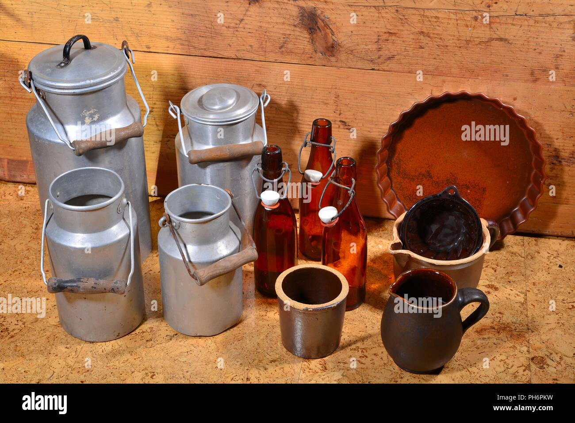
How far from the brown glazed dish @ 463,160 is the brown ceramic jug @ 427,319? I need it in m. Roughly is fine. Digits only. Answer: 0.39
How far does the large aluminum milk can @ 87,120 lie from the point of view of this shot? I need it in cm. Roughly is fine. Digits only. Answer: 151
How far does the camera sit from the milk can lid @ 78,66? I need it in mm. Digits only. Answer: 1487
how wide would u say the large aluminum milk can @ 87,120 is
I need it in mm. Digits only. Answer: 187
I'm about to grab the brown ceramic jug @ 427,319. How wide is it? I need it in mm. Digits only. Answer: 142
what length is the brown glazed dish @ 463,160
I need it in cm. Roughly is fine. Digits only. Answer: 27
